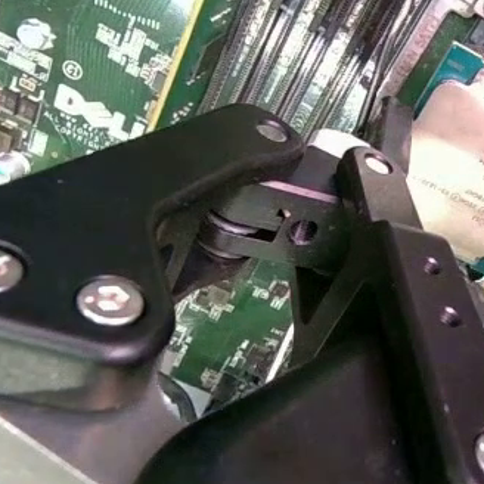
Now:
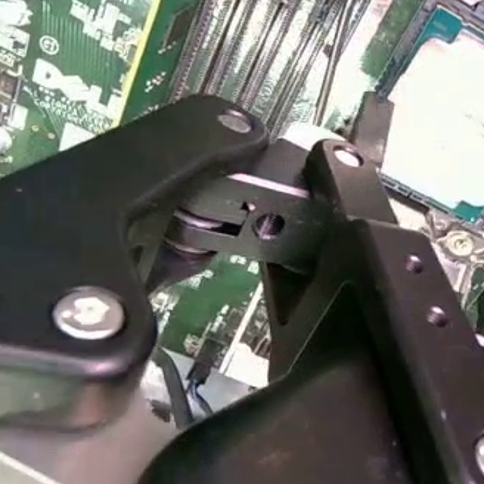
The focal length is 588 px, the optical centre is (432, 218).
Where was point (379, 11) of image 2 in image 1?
[422, 42]
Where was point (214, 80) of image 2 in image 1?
hidden
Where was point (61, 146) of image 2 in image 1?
hidden
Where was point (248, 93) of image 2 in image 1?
hidden
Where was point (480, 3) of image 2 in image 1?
out of view
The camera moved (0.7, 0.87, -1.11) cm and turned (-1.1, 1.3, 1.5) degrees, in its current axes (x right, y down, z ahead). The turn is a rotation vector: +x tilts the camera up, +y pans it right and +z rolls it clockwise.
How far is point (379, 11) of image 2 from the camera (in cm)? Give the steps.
Same point in image 1: (422, 42)
Lens distortion: small
Without the rotation = (422, 42) rotated by (1.1, -1.3, -1.5) degrees = (404, 30)
Disparity in x = 404 − 379 = 25 px
Pixels from centre = 404 − 432 = -28 px
Depth = (focal length × move right − pixels from centre × move ahead) / disparity = (588 × 0.7 − (-28) × (-1.11)) / 25 = (411.6 − 31.08) / 25 = 380.52 / 25 = 15.2 cm
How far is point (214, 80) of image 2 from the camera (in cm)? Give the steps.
Same point in image 1: hidden, so can't triangulate
Depth ≈ 16.5 cm
